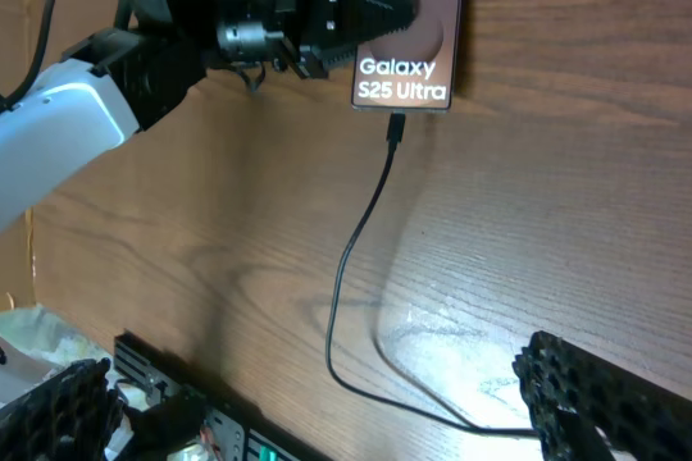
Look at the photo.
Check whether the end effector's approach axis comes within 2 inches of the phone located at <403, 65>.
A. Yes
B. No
B
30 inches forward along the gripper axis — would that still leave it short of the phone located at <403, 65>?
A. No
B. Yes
A
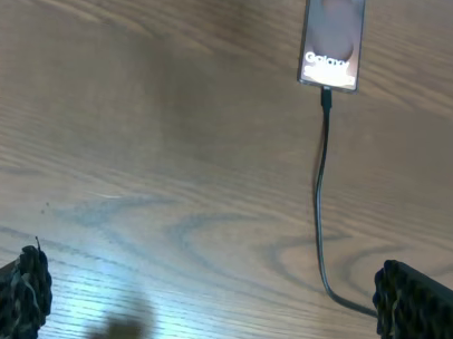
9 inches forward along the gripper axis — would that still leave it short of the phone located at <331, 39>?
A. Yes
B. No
A
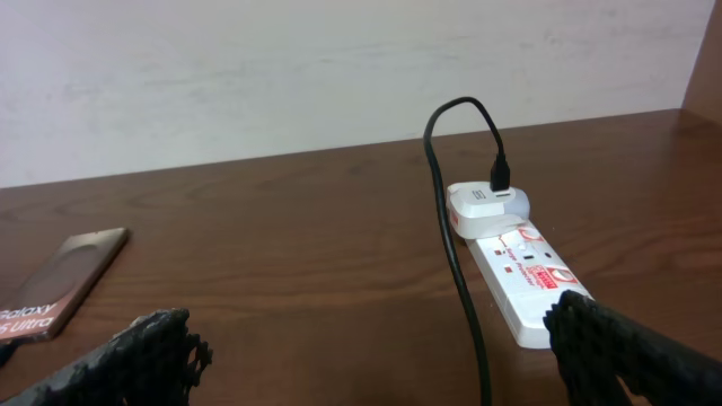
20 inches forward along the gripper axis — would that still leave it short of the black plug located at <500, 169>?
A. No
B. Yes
A
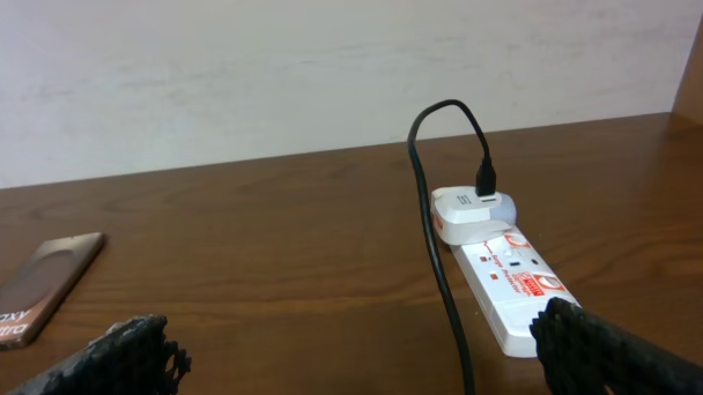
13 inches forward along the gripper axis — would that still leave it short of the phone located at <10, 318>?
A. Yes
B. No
B
